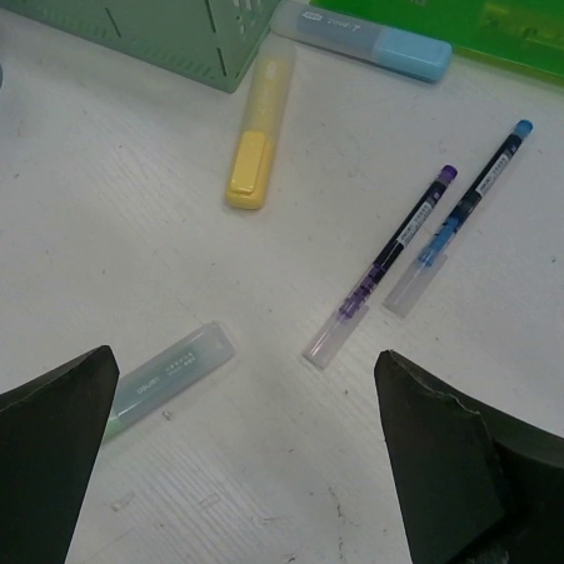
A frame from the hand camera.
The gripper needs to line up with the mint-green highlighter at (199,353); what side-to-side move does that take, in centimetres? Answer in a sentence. The lateral move that lines the hand up with the mint-green highlighter at (199,353) is 3.2 cm left.
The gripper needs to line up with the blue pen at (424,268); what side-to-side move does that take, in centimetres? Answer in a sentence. The lateral move that lines the hand up with the blue pen at (424,268) is 9.6 cm right.
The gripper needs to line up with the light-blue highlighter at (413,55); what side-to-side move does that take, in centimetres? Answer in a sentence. The lateral move that lines the hand up with the light-blue highlighter at (413,55) is 9.6 cm right.
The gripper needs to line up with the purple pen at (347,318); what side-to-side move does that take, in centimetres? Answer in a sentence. The lateral move that lines the hand up with the purple pen at (347,318) is 5.2 cm right.
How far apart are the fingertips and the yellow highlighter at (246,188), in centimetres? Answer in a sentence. The yellow highlighter at (246,188) sits 16.4 cm from the gripper's fingertips.
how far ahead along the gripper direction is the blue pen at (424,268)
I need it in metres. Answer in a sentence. Projected onto the approach axis, the distance from the fingertips to the blue pen at (424,268) comes to 0.113 m.
